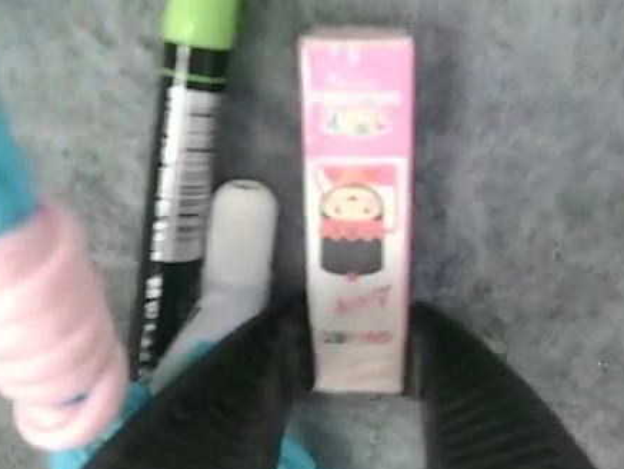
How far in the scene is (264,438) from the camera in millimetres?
94

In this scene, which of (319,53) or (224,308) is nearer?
(319,53)

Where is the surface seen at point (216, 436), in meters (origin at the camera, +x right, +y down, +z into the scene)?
(-0.013, 0.028, 0.092)

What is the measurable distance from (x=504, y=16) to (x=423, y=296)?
0.170ft

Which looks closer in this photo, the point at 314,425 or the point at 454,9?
the point at 454,9

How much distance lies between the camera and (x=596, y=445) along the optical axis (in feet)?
0.425

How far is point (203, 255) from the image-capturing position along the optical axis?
11.4cm

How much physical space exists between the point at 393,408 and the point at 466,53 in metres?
0.070

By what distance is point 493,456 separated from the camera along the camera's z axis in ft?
0.285

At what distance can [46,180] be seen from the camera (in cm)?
11.7

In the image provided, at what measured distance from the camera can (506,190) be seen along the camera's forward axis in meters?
0.112

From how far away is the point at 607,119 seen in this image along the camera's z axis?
10.7 centimetres

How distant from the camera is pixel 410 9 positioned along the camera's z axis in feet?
0.338

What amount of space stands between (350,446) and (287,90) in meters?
0.073

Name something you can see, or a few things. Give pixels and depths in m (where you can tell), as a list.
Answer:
- pink coil [20, 318]
- white pen [239, 245]: 0.113 m
- green pen [200, 87]: 0.101 m

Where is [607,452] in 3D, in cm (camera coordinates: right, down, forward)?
(6.1, 4.5, 13.0)

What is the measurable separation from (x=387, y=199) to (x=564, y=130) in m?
0.036

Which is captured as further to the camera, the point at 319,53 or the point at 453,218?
the point at 453,218
